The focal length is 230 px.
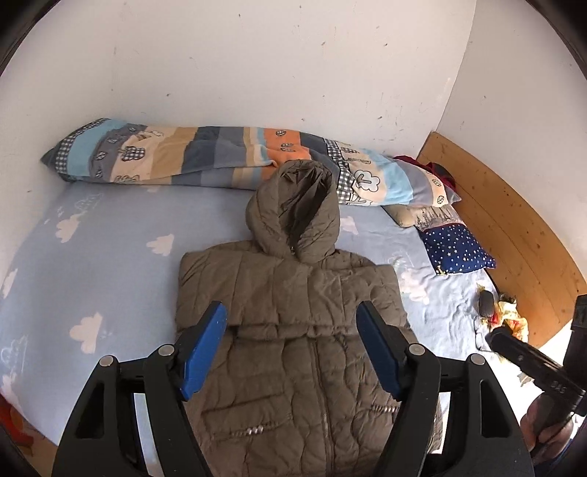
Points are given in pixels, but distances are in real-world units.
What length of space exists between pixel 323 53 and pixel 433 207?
2.926 ft

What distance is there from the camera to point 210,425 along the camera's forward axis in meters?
0.254

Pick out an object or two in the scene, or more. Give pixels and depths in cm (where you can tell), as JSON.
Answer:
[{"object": "light blue bed sheet", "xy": [91, 257]}, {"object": "wooden headboard", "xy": [514, 227]}, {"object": "striped rolled quilt", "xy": [220, 157], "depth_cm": 70.3}, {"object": "starry navy pillow", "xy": [455, 249], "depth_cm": 71.9}, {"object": "olive-brown quilted hooded jacket", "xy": [290, 330], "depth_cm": 39.4}]

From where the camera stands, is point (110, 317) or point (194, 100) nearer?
point (110, 317)

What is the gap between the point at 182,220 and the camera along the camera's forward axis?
1.981 feet

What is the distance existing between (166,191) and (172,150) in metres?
0.147

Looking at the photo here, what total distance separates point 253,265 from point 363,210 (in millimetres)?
579

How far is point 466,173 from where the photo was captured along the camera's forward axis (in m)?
0.885

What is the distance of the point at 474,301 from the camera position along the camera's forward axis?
61.6 centimetres

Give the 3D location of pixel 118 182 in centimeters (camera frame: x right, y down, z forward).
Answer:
(-60.6, -21.8, 59.4)

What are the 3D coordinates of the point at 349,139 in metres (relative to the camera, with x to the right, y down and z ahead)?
(0.313, -0.582, 1.126)

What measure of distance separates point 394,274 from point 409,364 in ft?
1.759

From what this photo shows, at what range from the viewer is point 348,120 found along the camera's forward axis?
1047 millimetres

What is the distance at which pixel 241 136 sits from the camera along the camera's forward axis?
2.911ft

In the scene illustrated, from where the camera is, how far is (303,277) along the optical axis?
0.474 m

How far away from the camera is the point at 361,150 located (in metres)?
1.024

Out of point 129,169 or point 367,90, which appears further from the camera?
point 367,90

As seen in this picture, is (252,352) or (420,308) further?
(420,308)
